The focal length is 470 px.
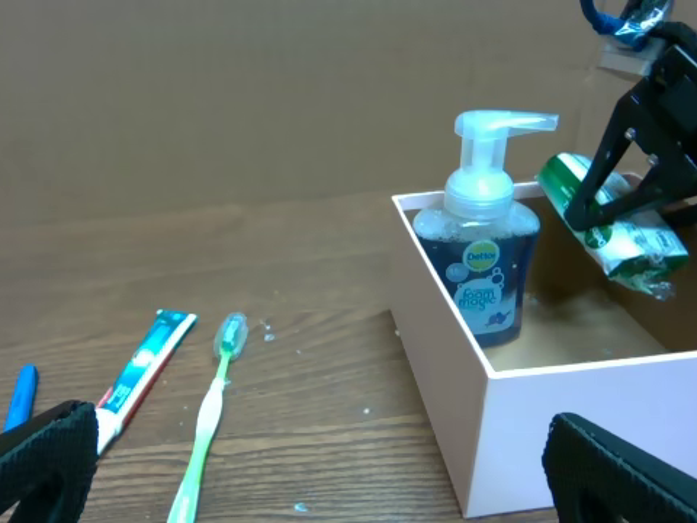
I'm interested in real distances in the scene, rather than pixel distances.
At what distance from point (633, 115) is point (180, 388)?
32.9 centimetres

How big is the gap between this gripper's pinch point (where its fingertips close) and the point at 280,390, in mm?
242

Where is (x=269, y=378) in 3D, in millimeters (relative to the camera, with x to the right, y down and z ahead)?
(-57, 84, 337)

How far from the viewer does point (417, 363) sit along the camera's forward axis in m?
0.322

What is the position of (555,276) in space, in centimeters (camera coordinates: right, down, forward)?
(17.3, 1.3, 40.6)

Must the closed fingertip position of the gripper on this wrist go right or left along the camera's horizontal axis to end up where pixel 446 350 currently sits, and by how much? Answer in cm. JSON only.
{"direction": "right", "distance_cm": 5.9}

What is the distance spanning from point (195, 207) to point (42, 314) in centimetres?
24.0

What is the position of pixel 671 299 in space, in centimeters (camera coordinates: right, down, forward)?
(22.9, 2.7, 34.7)

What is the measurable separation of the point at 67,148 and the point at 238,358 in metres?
0.382

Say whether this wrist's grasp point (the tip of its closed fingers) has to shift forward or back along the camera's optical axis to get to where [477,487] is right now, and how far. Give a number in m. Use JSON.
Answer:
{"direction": "forward", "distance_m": 0.143}

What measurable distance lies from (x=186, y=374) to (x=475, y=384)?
0.219 metres

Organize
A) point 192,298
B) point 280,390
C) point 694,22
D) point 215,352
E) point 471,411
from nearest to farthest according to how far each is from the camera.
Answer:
point 471,411 < point 280,390 < point 215,352 < point 192,298 < point 694,22

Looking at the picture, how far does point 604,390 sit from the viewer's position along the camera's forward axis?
205 millimetres

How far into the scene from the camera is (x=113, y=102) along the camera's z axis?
20.79 inches

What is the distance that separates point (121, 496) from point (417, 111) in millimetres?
498

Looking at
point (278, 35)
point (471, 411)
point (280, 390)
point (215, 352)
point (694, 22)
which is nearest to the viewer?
point (471, 411)

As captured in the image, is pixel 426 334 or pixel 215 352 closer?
pixel 426 334

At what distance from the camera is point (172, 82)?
525mm

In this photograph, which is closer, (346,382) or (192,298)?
(346,382)

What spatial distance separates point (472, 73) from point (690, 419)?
1.483 feet

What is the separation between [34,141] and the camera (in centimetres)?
53.8

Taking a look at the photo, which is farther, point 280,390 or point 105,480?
point 280,390

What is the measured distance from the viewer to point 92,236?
54.9cm

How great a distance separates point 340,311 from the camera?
40.3 cm

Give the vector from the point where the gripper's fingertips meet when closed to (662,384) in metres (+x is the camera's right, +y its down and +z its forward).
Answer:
(0.140, 0.018, 0.111)

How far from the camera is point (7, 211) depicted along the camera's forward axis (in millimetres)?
577

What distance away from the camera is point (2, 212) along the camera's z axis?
1.889 ft
